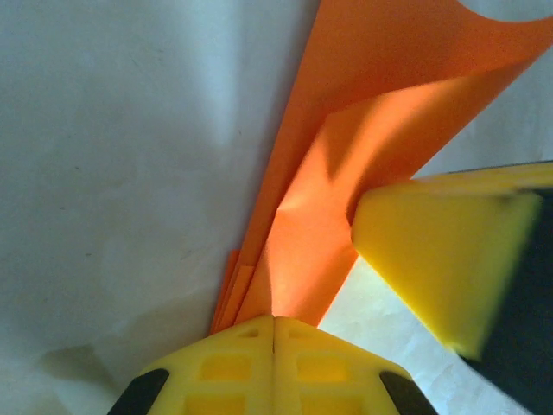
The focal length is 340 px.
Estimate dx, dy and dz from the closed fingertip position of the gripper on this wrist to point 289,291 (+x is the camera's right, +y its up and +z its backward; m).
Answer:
(0.005, 0.012, -0.001)

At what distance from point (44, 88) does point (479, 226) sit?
0.267 feet

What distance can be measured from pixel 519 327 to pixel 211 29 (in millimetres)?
83

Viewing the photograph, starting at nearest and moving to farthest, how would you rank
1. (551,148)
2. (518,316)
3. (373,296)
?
(518,316)
(373,296)
(551,148)

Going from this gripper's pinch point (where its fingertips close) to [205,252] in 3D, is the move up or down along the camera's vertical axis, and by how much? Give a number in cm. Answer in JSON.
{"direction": "up", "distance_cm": 2.4}

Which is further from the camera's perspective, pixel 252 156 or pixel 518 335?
pixel 252 156

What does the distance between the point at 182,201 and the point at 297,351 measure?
4.0 centimetres

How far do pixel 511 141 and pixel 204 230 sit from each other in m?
0.164

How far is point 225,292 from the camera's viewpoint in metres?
0.085

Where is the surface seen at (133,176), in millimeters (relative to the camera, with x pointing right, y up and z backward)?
(-27, 7, -68)

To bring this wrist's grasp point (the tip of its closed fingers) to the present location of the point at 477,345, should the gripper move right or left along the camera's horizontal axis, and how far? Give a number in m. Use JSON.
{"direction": "right", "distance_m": 0.039}

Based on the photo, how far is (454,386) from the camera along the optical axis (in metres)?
0.178

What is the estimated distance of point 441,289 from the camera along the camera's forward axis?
0.069 meters

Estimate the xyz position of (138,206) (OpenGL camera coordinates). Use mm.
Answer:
(-27, 1, -69)

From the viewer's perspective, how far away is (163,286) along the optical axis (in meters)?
0.075

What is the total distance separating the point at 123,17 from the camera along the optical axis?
62 mm

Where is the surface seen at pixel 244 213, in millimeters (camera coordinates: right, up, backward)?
(-7, -1, -84)

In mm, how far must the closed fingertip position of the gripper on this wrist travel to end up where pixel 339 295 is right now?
28

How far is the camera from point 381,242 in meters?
0.085

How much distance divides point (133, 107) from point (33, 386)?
57mm

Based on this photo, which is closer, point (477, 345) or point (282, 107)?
point (477, 345)

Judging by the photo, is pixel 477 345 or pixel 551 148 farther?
pixel 551 148

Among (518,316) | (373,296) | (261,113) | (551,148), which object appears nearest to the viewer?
(518,316)

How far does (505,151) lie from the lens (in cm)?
16.4

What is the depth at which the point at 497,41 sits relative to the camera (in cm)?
12.2

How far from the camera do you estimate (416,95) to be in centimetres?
10.4
